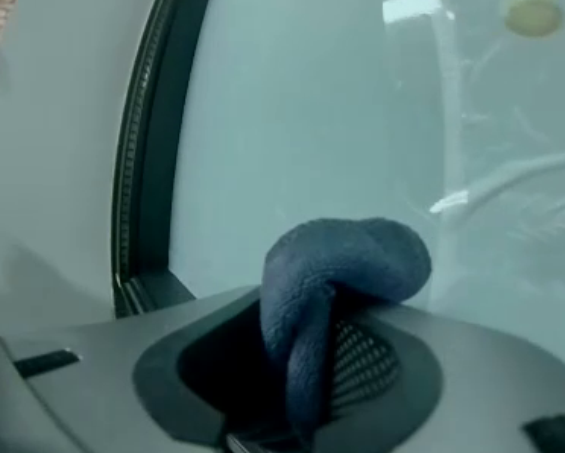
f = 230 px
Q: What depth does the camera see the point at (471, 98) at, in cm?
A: 9.3 centimeters or so.
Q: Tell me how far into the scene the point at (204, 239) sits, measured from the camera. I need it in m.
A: Its depth is about 0.308 meters.
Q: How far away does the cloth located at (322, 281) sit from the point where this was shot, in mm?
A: Somewhere near 84 millimeters.
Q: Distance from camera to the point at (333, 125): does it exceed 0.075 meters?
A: yes
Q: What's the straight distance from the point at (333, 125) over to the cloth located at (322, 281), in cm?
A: Somewhere around 12.4 centimeters.
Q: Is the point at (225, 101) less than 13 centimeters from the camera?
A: no
